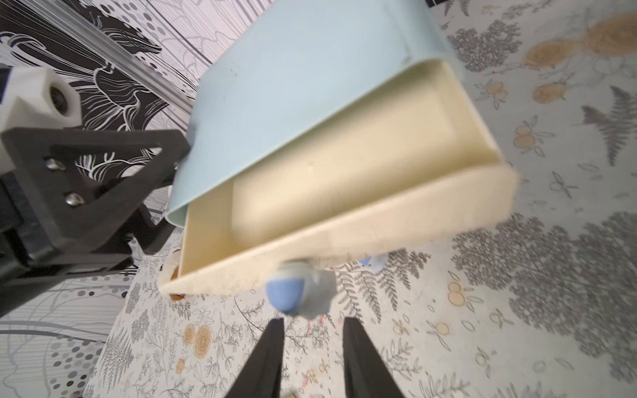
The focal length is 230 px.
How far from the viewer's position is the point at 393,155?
0.119 metres

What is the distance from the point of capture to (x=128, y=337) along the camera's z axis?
45.2 cm

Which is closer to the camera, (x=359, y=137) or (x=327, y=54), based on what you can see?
(x=327, y=54)

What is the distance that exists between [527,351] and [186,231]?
0.237 metres

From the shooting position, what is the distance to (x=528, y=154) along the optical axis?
0.188 m

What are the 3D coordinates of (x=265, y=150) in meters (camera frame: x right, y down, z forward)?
(-0.024, -0.020, 0.103)

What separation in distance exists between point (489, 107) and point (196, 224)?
272 mm

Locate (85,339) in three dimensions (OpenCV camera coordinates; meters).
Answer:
(-0.558, 0.314, 0.528)

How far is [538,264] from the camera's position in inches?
6.38

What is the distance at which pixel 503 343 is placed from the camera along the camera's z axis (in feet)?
0.518

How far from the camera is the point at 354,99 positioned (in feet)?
0.270

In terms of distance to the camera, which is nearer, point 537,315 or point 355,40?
point 355,40

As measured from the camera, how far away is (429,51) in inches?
2.89

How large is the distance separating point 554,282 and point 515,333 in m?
0.041

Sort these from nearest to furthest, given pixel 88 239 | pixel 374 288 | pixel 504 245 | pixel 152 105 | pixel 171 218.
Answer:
1. pixel 88 239
2. pixel 171 218
3. pixel 504 245
4. pixel 374 288
5. pixel 152 105

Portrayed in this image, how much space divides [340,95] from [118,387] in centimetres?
61.4

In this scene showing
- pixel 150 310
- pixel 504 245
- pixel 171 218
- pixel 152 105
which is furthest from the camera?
pixel 152 105

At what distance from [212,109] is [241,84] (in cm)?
3.0

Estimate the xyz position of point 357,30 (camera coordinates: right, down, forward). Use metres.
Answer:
(0.016, -0.064, 0.094)

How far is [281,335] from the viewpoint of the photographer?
0.275ft

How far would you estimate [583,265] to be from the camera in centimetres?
15.1

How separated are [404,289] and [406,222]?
14.9 centimetres

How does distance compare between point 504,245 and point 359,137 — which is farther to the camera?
point 504,245
